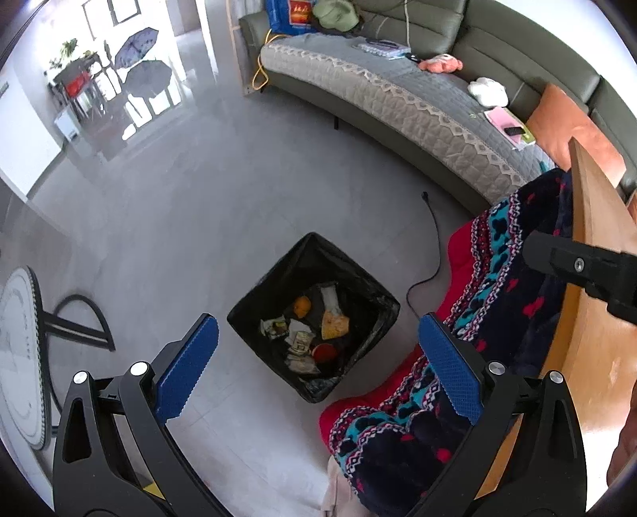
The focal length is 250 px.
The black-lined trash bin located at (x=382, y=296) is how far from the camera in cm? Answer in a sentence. From the lens, the black-lined trash bin located at (x=382, y=296) is about 62.2 centimetres away.
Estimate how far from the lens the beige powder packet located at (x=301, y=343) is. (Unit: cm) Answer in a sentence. The beige powder packet located at (x=301, y=343) sits 72.6 centimetres from the camera.
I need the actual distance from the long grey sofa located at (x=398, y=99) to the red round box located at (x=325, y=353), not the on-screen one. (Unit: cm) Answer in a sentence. Taking depth into account, the long grey sofa located at (x=398, y=99) and the red round box located at (x=325, y=353) are 87.8 centimetres apart.
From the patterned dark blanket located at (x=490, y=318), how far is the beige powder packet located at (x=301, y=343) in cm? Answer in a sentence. The distance from the patterned dark blanket located at (x=490, y=318) to the beige powder packet located at (x=301, y=343) is 54.4 centimetres.
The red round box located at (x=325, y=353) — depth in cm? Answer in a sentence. The distance from the camera to the red round box located at (x=325, y=353) comes out to 70.6 centimetres.
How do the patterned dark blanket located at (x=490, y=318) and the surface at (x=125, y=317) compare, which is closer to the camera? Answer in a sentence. From the camera's viewpoint, the closer of the patterned dark blanket located at (x=490, y=318) and the surface at (x=125, y=317) is the patterned dark blanket located at (x=490, y=318).
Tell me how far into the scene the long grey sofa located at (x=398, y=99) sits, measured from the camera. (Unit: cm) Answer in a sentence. In camera coordinates, the long grey sofa located at (x=398, y=99) has a depth of 70.1 centimetres.
